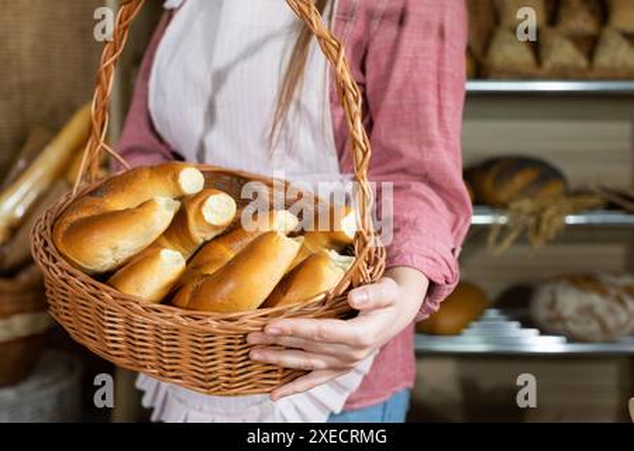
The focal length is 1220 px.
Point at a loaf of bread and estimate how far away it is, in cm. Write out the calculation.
Position in the image: (123, 216)
Opposite edges: (62, 254), (197, 169)
Size in pixels = sqrt((197 - 62)**2 + (254 - 169)**2) = 160 px
Actual size ~ 16.8 cm
Depth = focal length * actual size / size in pixels = 1220 * 16.8 / 160 = 128.1 cm
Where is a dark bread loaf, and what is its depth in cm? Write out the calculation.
Position in the image: (514, 181)
Opposite edges: (468, 181), (565, 179)
Size in pixels = sqrt((565 - 468)**2 + (181 - 179)**2) = 97 px
Actual size ~ 19.2 cm
Depth = focal length * actual size / size in pixels = 1220 * 19.2 / 97 = 241.5 cm
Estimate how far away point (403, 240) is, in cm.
137.9
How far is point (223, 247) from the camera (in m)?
1.31
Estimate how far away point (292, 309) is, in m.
1.22
